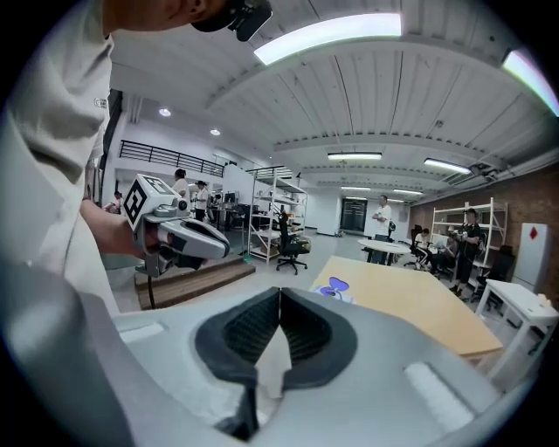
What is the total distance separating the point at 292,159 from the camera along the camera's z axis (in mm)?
4199

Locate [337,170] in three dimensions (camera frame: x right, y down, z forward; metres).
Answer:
(2.042, -1.887, 4.316)

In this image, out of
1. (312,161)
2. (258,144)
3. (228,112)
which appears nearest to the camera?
(228,112)

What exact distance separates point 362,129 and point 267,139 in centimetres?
224.5

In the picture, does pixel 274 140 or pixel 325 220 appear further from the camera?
pixel 325 220

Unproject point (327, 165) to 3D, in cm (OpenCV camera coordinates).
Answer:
(167.0, -207.9, 435.6)

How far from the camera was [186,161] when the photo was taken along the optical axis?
6288 mm

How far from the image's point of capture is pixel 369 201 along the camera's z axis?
5.993m

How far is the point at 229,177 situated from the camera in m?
8.090

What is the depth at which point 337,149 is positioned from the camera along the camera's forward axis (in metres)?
3.134

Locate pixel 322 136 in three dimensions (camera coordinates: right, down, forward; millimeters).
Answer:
(975, -2008, 2647)

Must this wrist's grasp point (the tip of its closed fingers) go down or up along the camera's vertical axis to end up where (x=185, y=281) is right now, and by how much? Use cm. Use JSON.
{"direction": "down", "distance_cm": 79.4}

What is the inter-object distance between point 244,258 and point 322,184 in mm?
4821

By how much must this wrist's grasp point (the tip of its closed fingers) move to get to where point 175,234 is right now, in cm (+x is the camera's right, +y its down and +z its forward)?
(-14.8, -3.7, 5.6)

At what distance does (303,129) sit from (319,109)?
2.346 ft

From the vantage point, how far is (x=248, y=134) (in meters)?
2.836

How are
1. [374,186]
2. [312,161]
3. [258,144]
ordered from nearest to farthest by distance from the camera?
[258,144]
[312,161]
[374,186]

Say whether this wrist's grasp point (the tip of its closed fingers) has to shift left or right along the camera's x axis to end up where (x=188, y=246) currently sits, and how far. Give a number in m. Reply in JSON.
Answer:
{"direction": "left", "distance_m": 0.129}

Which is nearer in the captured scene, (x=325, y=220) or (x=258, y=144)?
(x=258, y=144)

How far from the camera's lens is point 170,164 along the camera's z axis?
18.398 feet

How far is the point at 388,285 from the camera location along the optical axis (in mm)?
681

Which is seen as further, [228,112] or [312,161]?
[312,161]

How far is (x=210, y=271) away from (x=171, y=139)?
778.2cm

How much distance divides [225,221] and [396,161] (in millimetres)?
6135

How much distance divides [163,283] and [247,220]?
4.595 metres

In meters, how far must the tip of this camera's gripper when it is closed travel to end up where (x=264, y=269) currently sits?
2.667

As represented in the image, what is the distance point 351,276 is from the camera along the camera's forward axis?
84.9 cm
